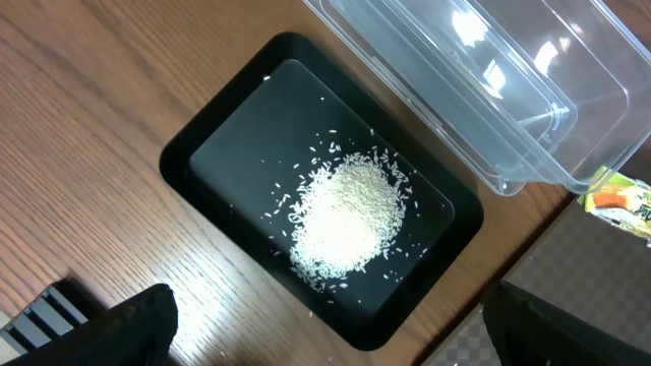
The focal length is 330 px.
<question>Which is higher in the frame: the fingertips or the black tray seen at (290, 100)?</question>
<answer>the black tray seen at (290, 100)</answer>
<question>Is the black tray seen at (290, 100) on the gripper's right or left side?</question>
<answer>left</answer>
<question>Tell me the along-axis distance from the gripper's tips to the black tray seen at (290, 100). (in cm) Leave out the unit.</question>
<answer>28.1</answer>
